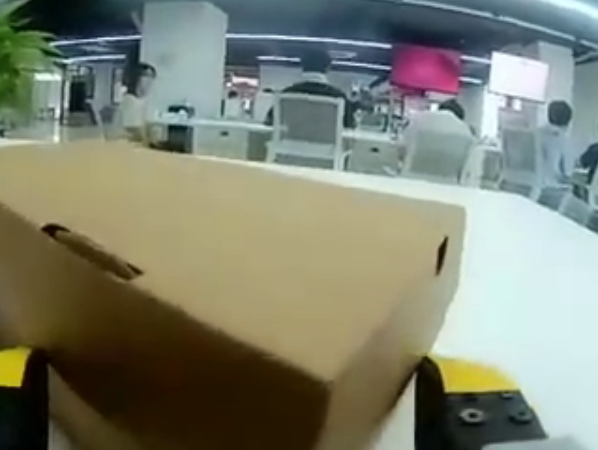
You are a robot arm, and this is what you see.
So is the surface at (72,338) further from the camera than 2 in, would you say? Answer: Yes
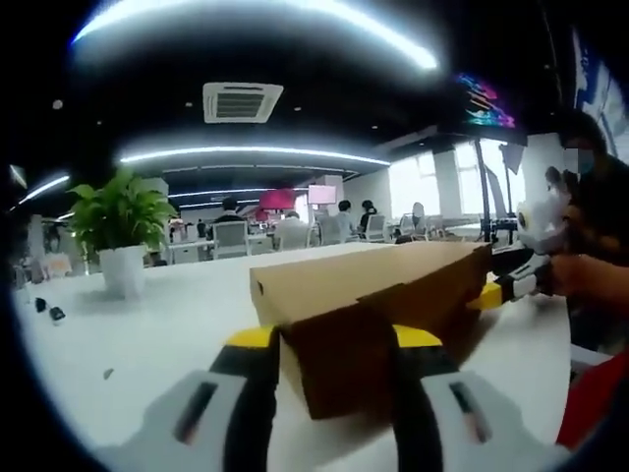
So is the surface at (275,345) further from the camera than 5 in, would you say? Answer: No
